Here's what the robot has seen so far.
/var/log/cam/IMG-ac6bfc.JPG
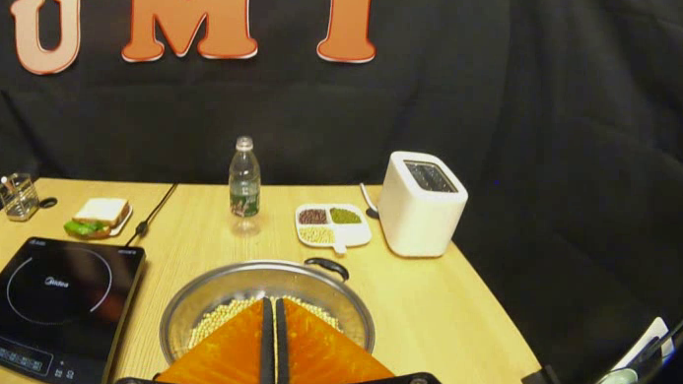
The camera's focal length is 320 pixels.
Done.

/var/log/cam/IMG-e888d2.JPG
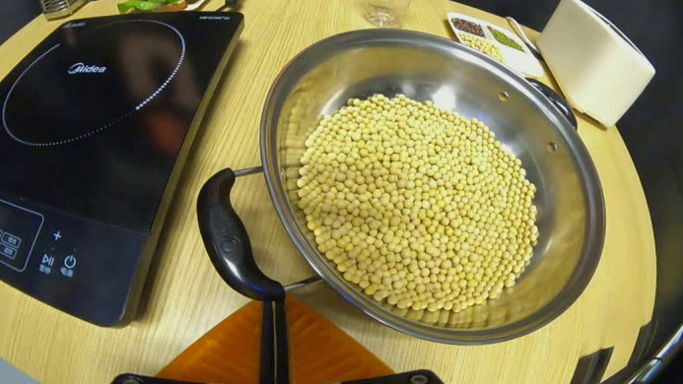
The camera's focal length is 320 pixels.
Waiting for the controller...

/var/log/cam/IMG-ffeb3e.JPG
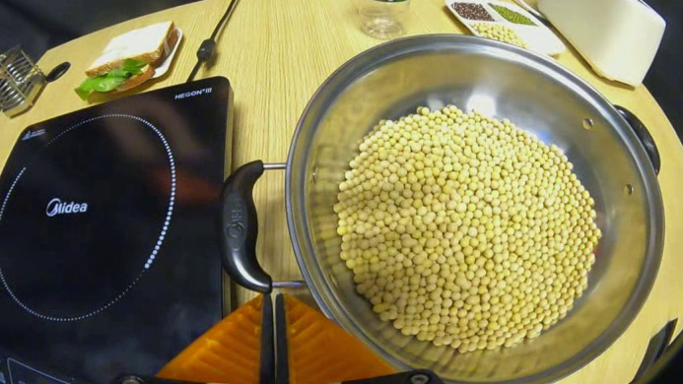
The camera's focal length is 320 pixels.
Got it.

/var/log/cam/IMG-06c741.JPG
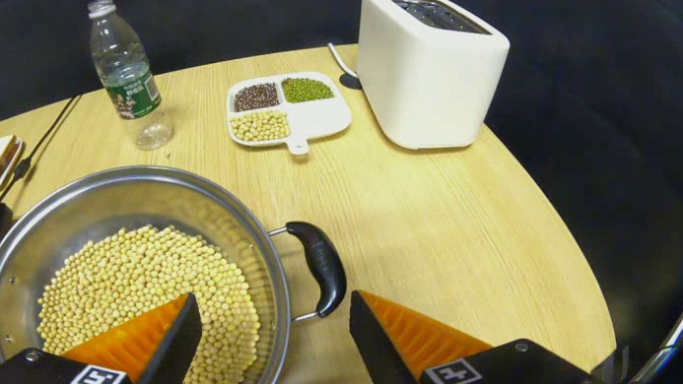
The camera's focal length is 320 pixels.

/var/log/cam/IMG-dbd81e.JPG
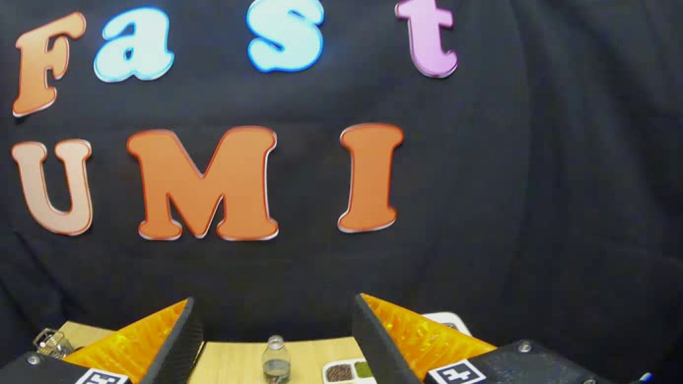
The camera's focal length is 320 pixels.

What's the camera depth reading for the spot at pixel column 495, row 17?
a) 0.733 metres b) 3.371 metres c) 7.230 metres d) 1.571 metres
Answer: a
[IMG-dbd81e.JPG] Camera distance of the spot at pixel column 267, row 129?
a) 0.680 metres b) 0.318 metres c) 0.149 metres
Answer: a
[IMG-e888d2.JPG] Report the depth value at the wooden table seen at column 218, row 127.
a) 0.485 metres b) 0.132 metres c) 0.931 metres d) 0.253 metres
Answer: d
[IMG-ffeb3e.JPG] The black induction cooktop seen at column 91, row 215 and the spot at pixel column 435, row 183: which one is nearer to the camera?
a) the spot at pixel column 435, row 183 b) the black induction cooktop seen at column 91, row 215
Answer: b
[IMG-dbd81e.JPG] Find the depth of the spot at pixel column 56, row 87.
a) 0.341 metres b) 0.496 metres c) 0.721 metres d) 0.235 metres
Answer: b
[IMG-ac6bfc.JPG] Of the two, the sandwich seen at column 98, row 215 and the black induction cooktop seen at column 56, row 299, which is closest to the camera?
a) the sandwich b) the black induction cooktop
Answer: b
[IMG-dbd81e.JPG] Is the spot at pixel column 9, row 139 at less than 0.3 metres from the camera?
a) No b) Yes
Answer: a
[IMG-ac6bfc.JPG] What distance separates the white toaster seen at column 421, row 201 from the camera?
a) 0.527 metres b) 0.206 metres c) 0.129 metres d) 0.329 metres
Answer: a
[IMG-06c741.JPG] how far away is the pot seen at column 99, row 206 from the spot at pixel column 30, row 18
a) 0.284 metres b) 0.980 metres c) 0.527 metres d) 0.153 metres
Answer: c
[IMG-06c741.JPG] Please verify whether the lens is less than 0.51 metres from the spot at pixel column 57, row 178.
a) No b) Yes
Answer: b
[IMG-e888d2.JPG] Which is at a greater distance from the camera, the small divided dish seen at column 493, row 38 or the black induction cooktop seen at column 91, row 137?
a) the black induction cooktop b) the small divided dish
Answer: b
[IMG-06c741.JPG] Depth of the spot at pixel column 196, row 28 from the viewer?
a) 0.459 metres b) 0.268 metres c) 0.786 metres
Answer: a
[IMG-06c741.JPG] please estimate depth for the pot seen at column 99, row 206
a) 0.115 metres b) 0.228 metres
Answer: b
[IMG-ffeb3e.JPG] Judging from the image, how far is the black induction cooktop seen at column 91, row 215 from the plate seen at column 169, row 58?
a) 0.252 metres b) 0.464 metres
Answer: a
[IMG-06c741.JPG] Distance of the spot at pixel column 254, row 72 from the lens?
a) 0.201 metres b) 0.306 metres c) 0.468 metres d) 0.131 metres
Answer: c
